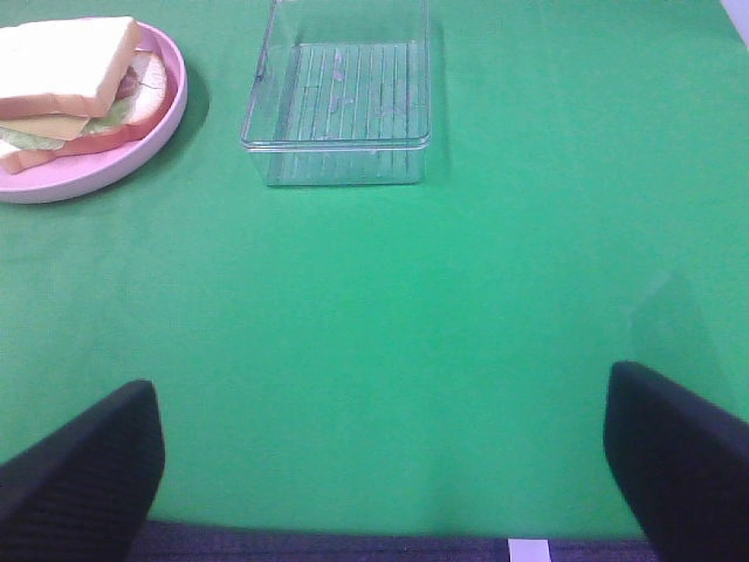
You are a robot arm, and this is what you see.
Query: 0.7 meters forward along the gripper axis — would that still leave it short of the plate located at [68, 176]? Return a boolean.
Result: false
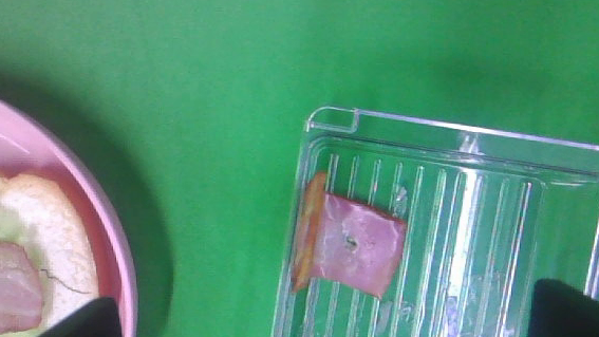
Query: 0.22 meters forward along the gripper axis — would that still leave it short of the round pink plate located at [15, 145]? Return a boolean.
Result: false
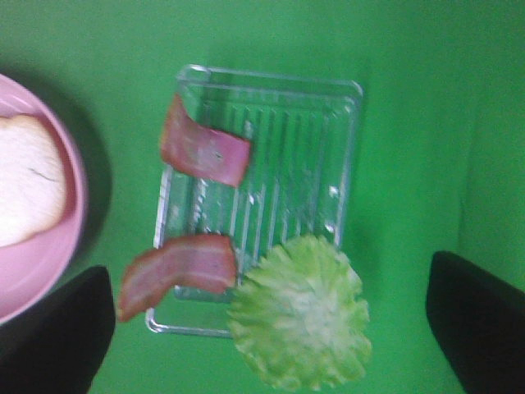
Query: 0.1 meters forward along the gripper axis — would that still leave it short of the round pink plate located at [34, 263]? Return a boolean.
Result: true
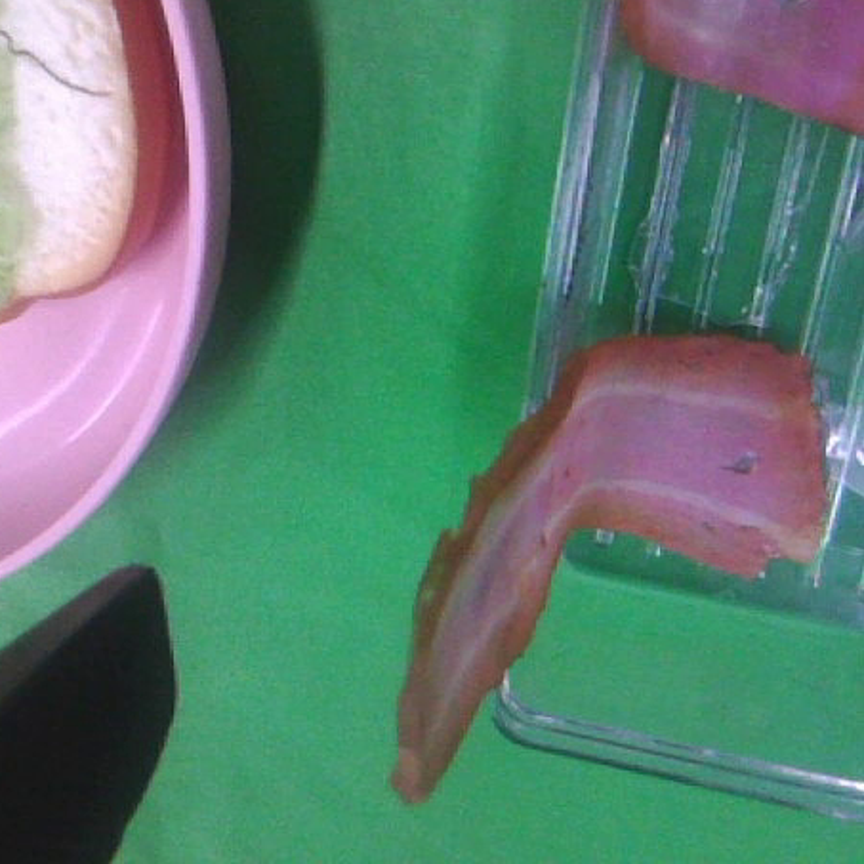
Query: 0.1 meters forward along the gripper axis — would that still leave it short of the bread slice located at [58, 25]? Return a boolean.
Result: false
